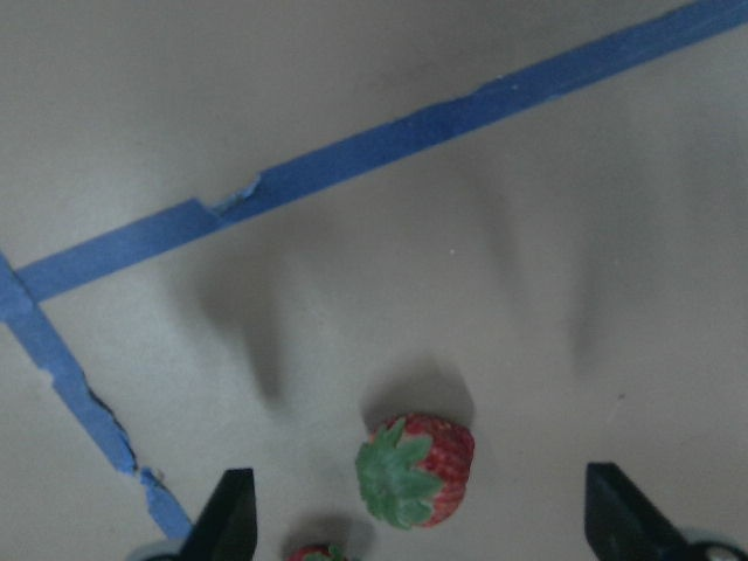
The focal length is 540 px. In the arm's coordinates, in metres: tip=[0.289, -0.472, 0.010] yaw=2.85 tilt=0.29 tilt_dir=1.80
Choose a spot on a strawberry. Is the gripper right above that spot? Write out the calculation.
Strawberry: at (414, 462)
Going straight down, the gripper lands at: (417, 477)
Error right in the image ≈ -0.002 m
Error up in the image ≈ 0.014 m
Image right, in the arm's axes = (cos(yaw), sin(yaw)) = (cos(2.85), sin(2.85)) = (-0.958, 0.287)
Image up, in the arm's axes = (-sin(yaw), cos(yaw)) = (-0.287, -0.958)
Move = error right · image right + error up · image up = -0.002 · (-0.958, 0.287) + 0.014 · (-0.287, -0.958) = (-0.002, -0.014) m
New position = tip + move = (0.289, -0.472) + (-0.002, -0.014) = (0.287, -0.486) m
Distance to move = √((-0.002)² + (-0.014)²) = 0.014 m
Lined up (within 0.02 m)? 0.014 < 0.02, so yes
